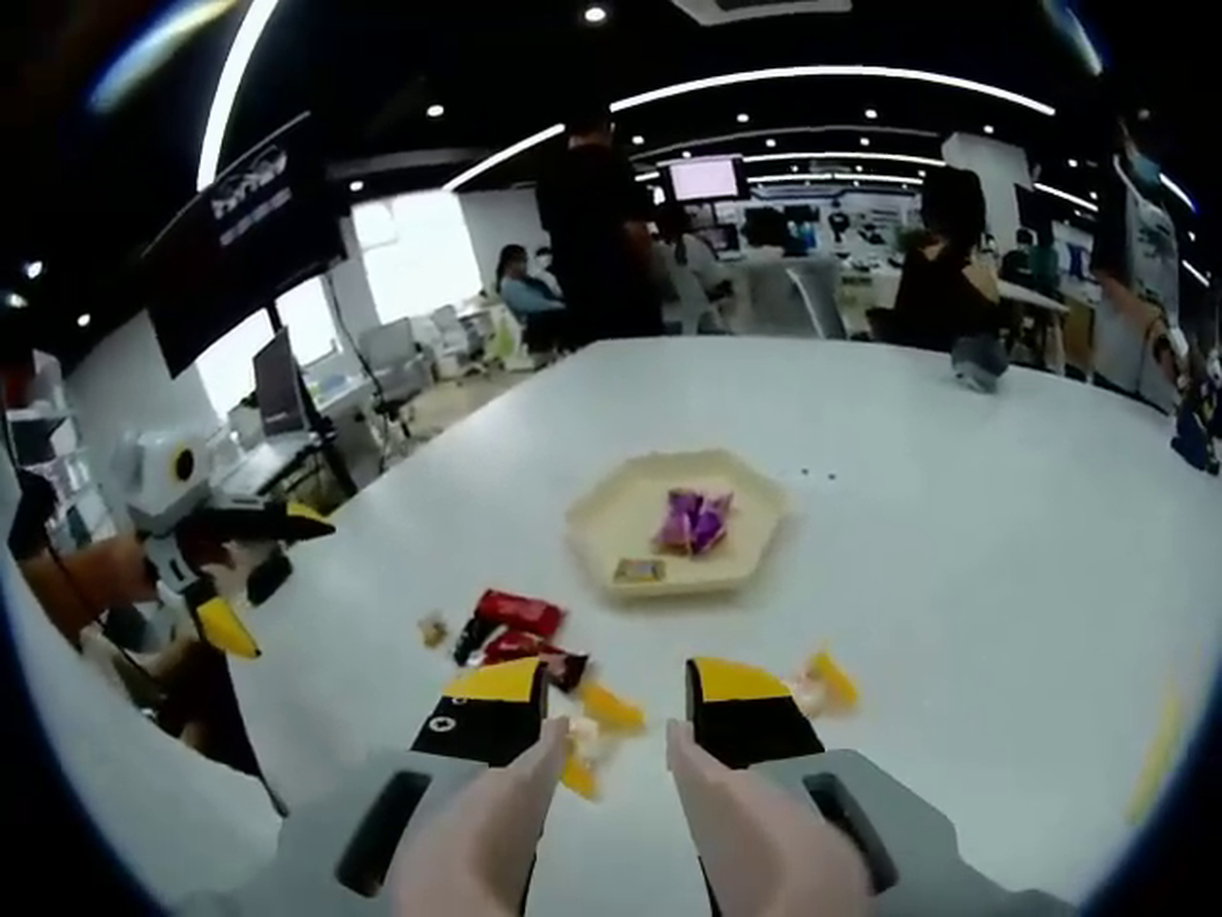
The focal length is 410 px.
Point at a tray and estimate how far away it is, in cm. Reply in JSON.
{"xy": [736, 549], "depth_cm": 35.1}
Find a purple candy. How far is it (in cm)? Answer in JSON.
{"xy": [682, 522], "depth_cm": 37.6}
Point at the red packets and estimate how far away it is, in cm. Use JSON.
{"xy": [514, 616], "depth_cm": 32.4}
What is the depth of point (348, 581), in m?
0.421
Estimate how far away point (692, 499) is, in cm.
40.6
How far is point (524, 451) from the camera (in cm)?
62.5
